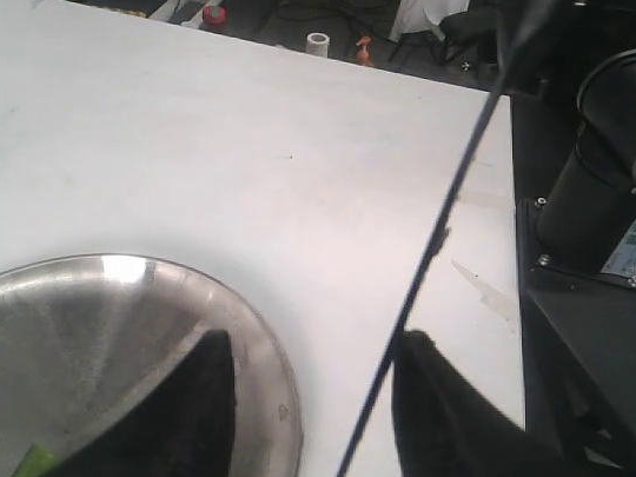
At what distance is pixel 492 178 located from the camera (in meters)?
0.565

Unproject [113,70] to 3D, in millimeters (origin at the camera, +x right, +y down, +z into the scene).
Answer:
(-228, -188, 642)

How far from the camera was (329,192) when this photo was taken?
0.523 meters

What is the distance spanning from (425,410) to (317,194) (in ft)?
1.417

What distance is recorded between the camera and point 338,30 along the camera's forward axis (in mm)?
2530

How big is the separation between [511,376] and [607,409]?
85mm

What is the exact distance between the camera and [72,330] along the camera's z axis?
388mm

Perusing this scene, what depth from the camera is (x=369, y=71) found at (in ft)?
2.306

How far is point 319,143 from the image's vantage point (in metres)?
0.579

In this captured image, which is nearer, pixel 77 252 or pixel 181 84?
pixel 77 252

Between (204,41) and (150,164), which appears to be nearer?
(150,164)

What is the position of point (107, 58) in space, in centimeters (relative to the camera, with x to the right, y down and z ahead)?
(-24.2, -20.7, 65.9)

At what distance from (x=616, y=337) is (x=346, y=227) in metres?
0.218

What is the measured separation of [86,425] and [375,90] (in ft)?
1.561

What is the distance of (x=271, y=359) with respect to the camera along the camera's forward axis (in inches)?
14.87

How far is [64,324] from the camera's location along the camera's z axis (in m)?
0.390

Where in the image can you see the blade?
(426, 256)

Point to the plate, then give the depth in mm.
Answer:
(108, 304), 403 mm

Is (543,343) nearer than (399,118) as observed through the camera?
Yes
